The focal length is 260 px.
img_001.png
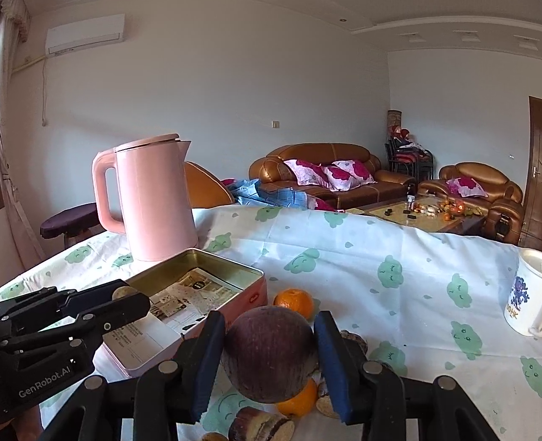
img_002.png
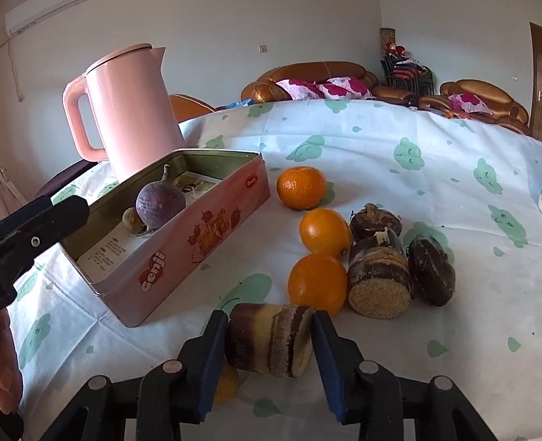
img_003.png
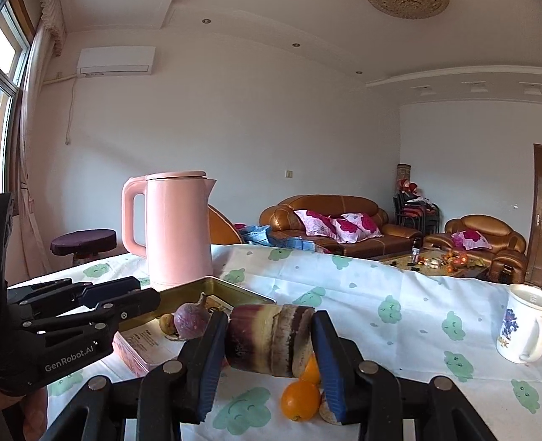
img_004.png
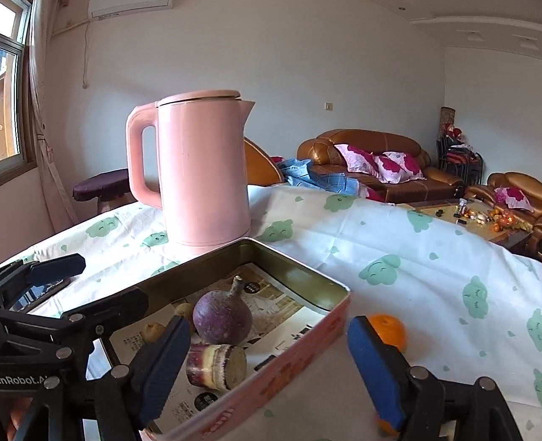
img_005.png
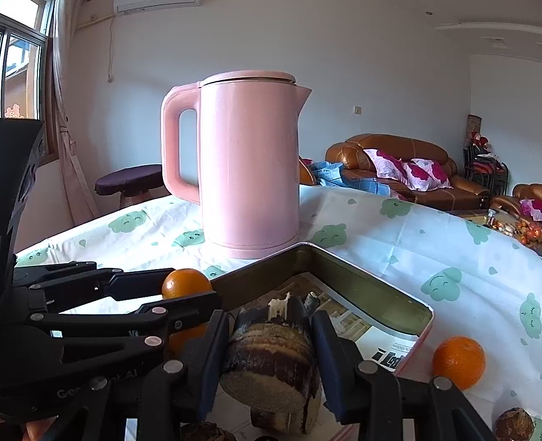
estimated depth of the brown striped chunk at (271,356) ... 0.08 m.
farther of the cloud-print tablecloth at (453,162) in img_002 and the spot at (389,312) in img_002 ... The cloud-print tablecloth at (453,162) in img_002.
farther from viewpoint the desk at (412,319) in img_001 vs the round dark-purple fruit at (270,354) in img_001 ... The desk.
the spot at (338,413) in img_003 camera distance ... 0.06 m.
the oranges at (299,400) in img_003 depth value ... 0.18 m.
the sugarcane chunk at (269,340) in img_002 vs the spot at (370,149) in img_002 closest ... The sugarcane chunk at (269,340) in img_002.
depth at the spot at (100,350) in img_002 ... 0.14 m.
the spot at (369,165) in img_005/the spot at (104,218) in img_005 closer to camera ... The spot at (104,218) in img_005.
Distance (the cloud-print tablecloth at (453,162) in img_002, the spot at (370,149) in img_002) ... 0.12 m.
